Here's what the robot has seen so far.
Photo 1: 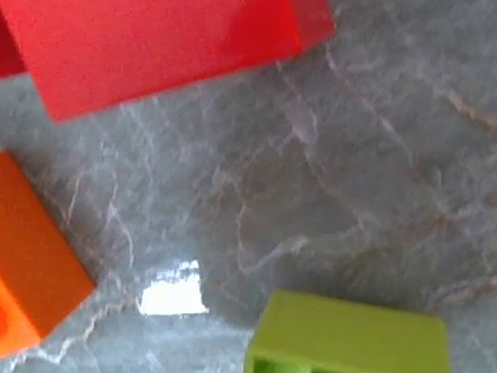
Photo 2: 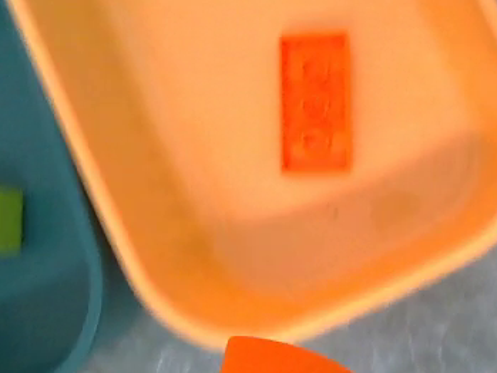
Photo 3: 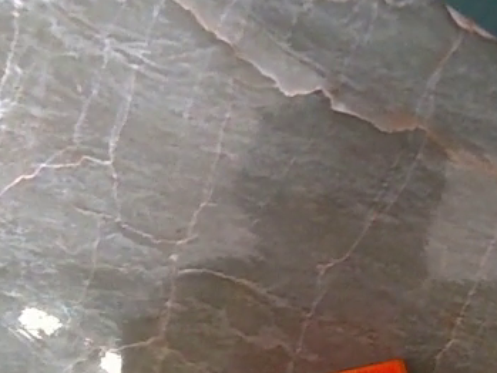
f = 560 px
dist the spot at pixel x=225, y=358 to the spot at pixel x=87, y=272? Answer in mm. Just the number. 26
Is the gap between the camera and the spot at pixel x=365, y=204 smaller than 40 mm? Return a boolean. false
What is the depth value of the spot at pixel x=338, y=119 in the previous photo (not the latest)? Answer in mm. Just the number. 252
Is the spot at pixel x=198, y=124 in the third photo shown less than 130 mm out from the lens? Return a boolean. true
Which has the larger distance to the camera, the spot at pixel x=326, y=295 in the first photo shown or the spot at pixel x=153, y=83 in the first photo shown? spot at pixel x=326, y=295 in the first photo shown
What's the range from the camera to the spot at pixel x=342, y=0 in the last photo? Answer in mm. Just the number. 84
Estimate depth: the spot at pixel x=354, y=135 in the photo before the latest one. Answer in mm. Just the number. 259
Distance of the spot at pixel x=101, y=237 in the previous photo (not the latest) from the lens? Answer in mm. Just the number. 233
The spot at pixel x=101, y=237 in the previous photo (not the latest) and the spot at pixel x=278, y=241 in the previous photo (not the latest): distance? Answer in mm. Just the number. 80
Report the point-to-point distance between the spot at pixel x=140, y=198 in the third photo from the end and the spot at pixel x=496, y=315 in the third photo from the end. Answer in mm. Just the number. 69
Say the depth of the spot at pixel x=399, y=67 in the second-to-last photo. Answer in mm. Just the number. 254
